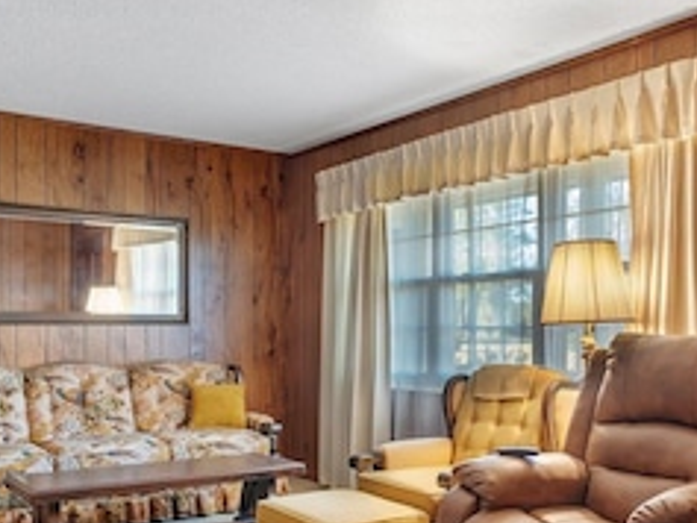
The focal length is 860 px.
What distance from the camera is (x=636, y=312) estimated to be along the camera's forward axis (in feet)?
12.0

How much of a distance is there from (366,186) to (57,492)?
8.87 ft

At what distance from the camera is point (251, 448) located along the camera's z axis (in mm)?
5106

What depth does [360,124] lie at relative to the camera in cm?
572

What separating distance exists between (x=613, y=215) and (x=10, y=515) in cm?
332

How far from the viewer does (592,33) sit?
3881mm

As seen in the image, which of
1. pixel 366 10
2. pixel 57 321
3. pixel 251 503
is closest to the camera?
pixel 366 10

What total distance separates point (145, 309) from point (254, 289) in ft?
2.71

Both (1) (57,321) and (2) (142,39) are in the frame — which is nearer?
(2) (142,39)

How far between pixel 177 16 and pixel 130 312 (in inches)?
103

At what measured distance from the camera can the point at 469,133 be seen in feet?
15.7

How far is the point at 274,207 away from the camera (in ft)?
21.7

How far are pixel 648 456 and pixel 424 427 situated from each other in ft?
8.59

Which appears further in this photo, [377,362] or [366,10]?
[377,362]

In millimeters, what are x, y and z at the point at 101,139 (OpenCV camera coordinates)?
(-1587, -772, 5939)

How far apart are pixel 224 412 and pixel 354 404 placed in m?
0.82

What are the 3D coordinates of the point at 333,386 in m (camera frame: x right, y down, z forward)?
(-0.08, 0.86, 5.82)

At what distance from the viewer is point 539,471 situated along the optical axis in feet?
9.08

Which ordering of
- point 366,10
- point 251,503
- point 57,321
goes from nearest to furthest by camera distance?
point 366,10 → point 251,503 → point 57,321

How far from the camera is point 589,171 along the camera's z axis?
415cm

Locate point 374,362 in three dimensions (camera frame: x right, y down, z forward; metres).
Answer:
(0.19, 0.66, 5.45)

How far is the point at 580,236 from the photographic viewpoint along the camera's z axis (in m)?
4.18

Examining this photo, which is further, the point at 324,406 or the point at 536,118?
the point at 324,406
